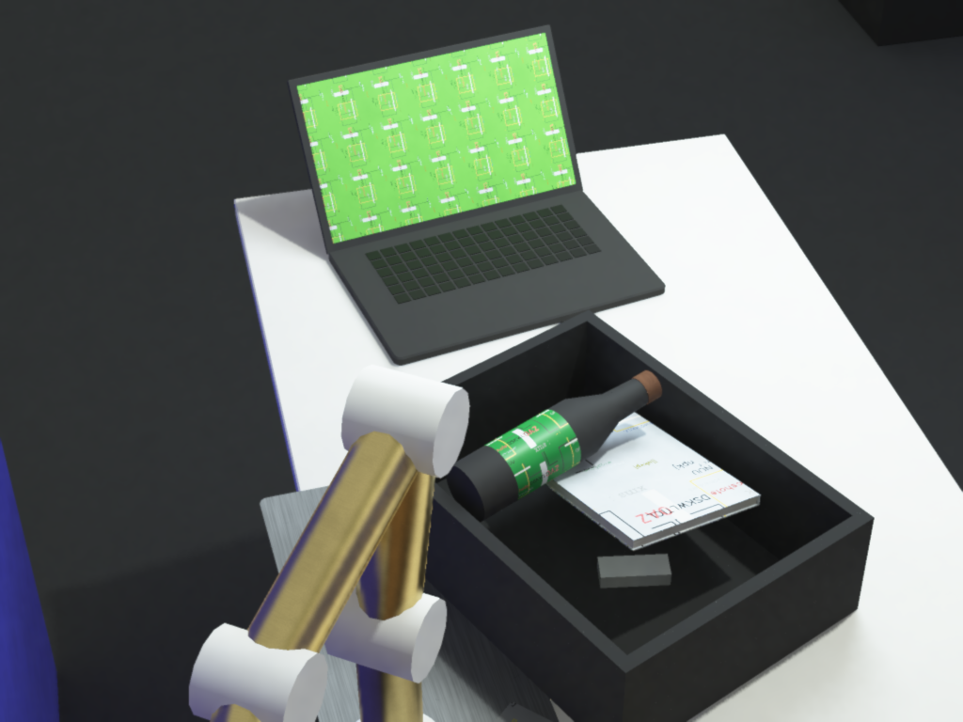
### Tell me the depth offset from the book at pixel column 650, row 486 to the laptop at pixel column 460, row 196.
51 centimeters

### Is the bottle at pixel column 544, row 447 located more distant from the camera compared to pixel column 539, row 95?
no

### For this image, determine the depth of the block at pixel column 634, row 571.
166 centimeters

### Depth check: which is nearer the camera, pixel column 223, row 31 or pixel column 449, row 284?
pixel column 449, row 284

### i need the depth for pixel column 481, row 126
214 centimeters

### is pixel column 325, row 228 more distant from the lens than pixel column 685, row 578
yes

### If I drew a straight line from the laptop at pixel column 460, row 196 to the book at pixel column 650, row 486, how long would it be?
63 centimeters

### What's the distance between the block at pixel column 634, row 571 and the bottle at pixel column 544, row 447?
16 centimeters

